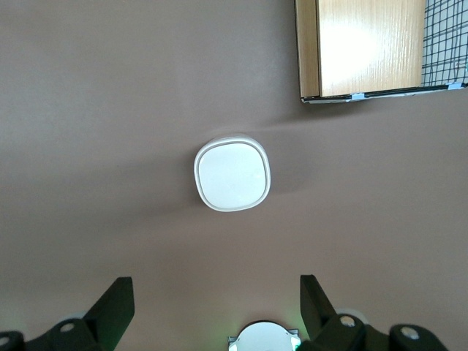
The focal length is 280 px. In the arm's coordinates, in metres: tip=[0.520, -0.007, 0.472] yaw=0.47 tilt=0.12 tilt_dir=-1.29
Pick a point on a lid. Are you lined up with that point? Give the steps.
Lid: pixel (231, 168)
Where the gripper would land: (236, 157)
Error right in the image ≈ -0.010 m
Error up in the image ≈ -0.020 m
Image right, in the arm's axes = (cos(yaw), sin(yaw)) = (cos(0.47), sin(0.47)) = (0.892, 0.453)
Image up, in the arm's axes = (-sin(yaw), cos(yaw)) = (-0.453, 0.892)
Move = error right × image right + error up × image up = -0.010 × (0.892, 0.453) + (-0.020) × (-0.453, 0.892) = (0.000, -0.022) m
Target = tip + move = (0.520, -0.007) + (0.000, -0.022) = (0.520, -0.029) m
Length of the move = √(0.000² + (-0.022)²) = 0.022 m
Lined up (within 0.02 m)? 0.022 ≥ 0.02, so no
